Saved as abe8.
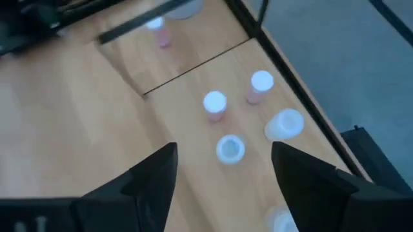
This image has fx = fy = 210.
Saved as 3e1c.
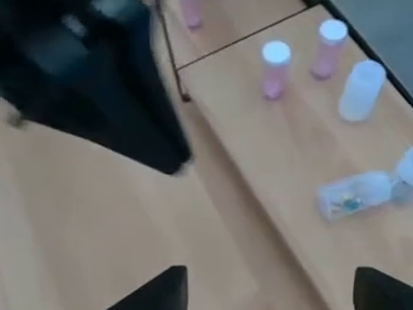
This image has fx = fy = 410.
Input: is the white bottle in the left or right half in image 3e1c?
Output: right
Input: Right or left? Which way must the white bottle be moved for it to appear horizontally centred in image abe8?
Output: left
